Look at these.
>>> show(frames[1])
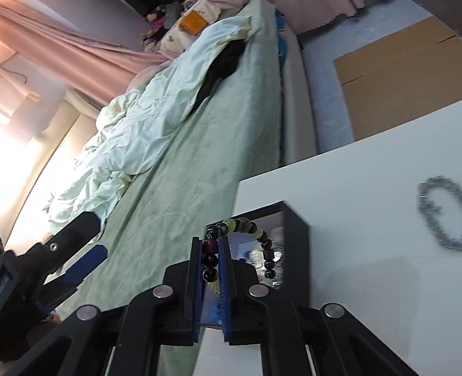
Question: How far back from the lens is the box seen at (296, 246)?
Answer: 21.9 cm

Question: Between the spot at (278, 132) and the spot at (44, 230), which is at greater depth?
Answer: the spot at (44, 230)

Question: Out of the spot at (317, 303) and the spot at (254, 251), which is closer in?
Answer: the spot at (317, 303)

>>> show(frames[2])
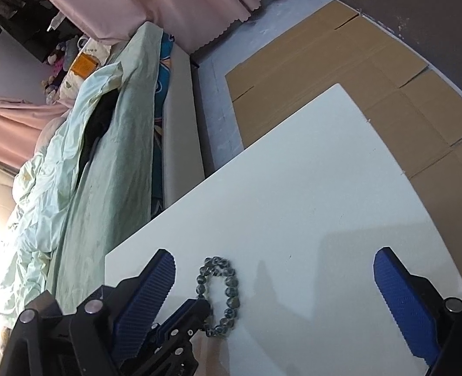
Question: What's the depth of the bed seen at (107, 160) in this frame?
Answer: 64.0 cm

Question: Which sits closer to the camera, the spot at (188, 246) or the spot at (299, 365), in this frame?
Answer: the spot at (299, 365)

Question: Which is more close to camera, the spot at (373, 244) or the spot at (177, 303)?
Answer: the spot at (373, 244)

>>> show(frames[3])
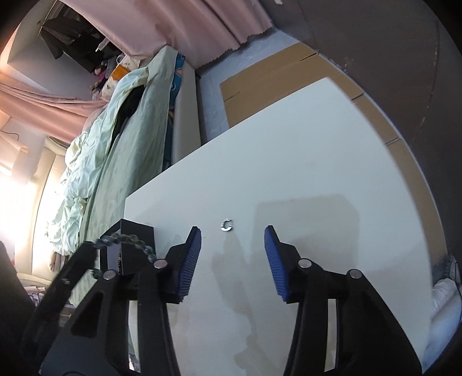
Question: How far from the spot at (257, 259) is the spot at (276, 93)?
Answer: 89.9 cm

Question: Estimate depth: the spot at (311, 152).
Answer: 16.2 cm

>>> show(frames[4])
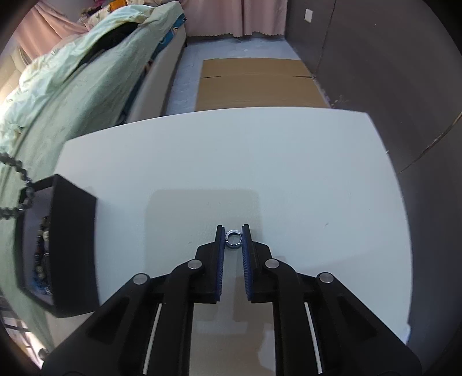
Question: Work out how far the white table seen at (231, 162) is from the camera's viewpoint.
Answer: 15.3 cm

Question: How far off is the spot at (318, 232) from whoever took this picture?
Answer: 12.6 cm

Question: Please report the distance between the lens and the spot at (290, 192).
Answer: 14.0 cm

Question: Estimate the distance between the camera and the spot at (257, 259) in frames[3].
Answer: 15.9 cm

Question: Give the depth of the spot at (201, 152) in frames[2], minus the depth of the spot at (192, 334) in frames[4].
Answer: 104.7 cm

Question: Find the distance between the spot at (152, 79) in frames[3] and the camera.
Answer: 71.2 cm

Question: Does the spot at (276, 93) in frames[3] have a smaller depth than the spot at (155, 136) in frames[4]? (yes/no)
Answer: no

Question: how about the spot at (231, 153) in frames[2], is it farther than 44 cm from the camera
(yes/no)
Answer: yes

